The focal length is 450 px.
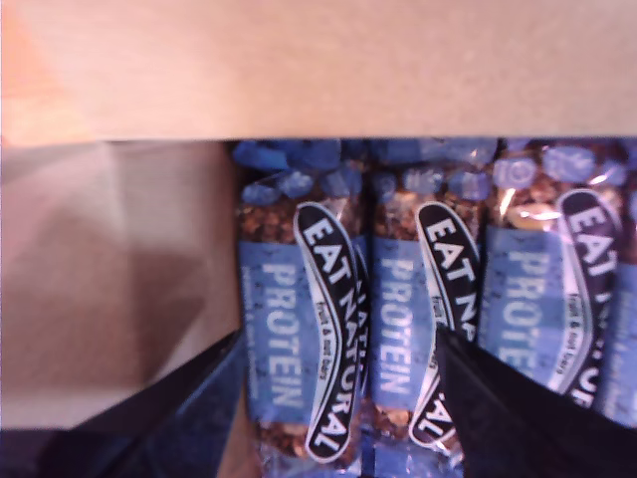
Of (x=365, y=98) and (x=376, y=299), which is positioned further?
(x=376, y=299)

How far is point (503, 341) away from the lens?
149mm

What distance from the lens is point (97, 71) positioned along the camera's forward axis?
0.084 m

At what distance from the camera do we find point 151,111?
87 millimetres

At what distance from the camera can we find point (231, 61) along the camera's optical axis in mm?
74

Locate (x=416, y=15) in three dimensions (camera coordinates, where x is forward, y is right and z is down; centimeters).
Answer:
(6.1, 1.2, -3.1)

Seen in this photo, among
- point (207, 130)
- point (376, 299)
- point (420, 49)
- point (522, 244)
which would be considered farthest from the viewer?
point (376, 299)

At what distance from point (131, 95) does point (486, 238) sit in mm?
110

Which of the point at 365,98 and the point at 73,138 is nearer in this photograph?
the point at 365,98

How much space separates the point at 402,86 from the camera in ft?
0.224

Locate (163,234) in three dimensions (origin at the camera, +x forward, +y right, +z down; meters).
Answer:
(0.116, -0.042, -0.003)

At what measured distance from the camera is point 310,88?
7.3 centimetres

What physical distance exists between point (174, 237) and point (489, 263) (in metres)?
0.096

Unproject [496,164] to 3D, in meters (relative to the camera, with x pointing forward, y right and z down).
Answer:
(0.137, 0.052, -0.024)

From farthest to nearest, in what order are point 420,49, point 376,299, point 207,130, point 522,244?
1. point 376,299
2. point 522,244
3. point 207,130
4. point 420,49

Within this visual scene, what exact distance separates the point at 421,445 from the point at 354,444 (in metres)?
0.028

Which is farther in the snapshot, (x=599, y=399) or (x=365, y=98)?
(x=599, y=399)

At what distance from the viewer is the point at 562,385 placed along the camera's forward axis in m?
0.146

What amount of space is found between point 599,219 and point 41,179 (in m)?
0.143

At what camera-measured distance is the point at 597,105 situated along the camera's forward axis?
0.205ft

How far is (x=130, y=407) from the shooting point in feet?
0.288

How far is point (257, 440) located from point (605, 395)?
0.391 feet

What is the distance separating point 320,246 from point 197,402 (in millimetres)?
61
